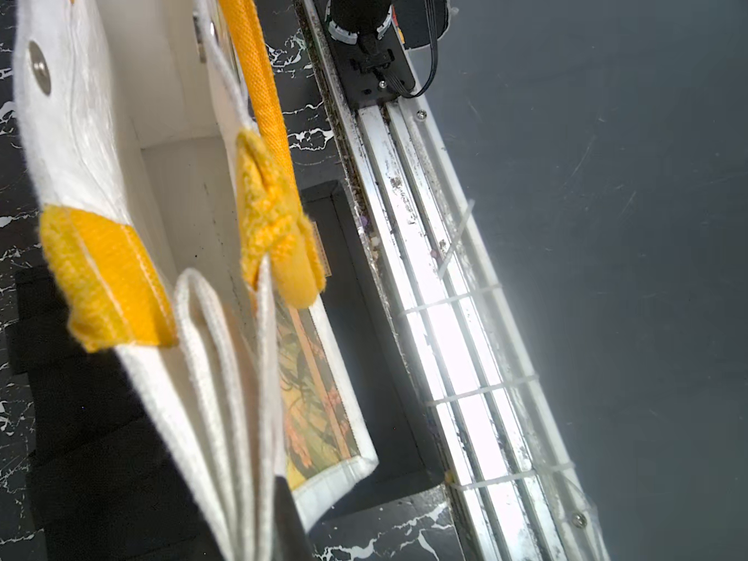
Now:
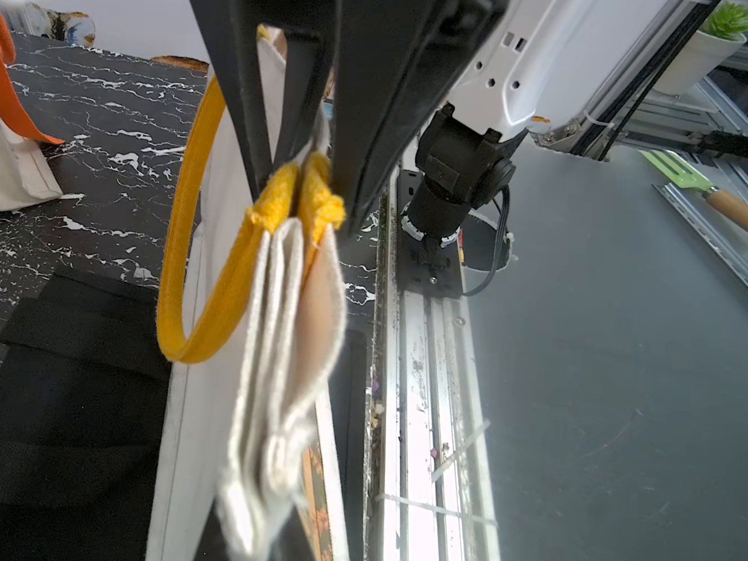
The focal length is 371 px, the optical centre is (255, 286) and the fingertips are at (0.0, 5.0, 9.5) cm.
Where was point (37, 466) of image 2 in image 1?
[116, 450]
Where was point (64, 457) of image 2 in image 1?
[134, 430]
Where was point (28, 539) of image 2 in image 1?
[144, 499]
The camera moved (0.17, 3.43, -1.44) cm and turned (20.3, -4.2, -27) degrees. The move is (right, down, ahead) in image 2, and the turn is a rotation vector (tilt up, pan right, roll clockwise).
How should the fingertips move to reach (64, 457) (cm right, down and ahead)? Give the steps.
Same point in image 1: (134, 430)
Lens distortion: small
With the camera's turn undone = (134, 430) rotated by (-20.3, 4.2, 27) degrees = (49, 515)
Disparity in y = 515 - 457 = 58 px
Pixels from centre = 515 - 286 = 229 px
Depth = (focal length * move down - pixels from centre * move ahead) / disparity = (371 * 3.43 - 229 * (-1.44)) / 58 = (1272.53 - (-329.76)) / 58 = 1602.29 / 58 = 27.6 cm
Right of the camera: about -14.2 cm
Down from the camera: about 11.9 cm
From the fingertips = (right, down, depth) - fingertips = (-14.2, 11.9, 27.6) - (0.0, 5.0, 9.5) = (-14.2, 6.9, 18.1) cm
Is that point where the fingertips would close? no
